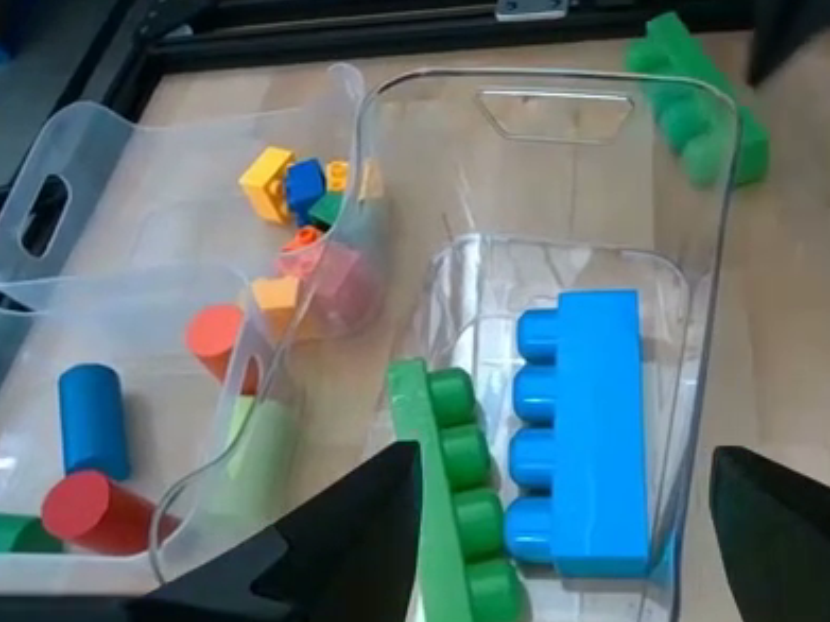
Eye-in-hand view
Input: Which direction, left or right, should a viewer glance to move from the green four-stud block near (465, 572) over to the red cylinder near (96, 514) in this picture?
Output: Left
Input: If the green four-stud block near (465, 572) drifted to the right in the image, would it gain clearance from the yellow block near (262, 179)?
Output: Yes
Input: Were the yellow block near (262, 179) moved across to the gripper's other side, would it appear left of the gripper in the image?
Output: No
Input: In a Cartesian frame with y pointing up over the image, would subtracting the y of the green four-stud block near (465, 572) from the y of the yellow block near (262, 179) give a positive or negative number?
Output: Positive
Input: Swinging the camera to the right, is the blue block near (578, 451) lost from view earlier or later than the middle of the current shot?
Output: Later
